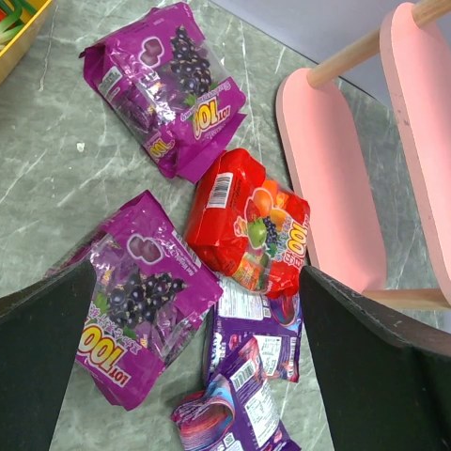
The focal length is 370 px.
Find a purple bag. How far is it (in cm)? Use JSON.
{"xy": [155, 70], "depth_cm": 37.1}
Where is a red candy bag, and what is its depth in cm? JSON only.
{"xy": [246, 229], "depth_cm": 41.9}
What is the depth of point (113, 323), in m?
0.33
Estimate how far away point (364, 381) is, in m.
0.09
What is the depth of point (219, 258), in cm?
39.1
